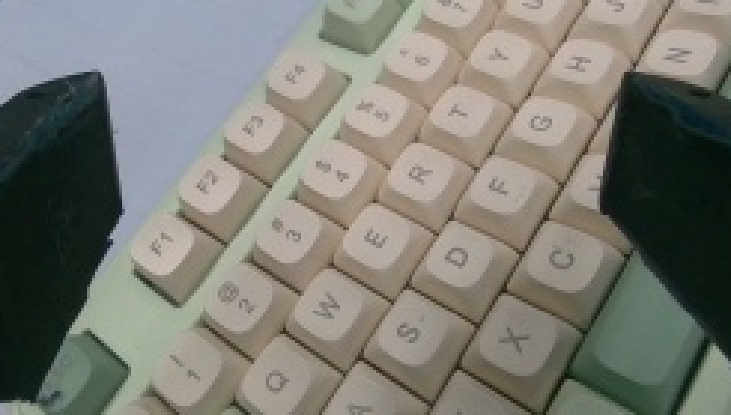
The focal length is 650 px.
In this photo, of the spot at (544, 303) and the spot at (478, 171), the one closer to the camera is the spot at (544, 303).
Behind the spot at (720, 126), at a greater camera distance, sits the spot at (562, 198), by 2.3 in.
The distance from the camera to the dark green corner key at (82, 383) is 5.8 in.
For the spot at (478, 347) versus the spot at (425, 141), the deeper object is the spot at (425, 141).
